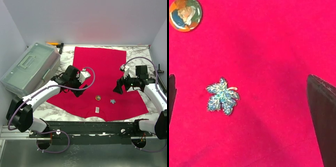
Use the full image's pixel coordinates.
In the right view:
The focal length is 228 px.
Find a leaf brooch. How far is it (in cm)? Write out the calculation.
Position in the image: (222, 96)
Opposite edges: (222, 77), (224, 113)
Size in the image = √((224 − 222)² + (113 − 77)²) = 36 px
Physical size ≈ 4.1 cm
Depth = focal length × physical size ÷ size in the image = 228 × 4.1 ÷ 36 = 26.0 cm
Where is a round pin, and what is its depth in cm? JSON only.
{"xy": [184, 14], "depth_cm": 27.7}
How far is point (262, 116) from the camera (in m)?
0.255
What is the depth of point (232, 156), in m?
0.263
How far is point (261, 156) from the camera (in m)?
0.255
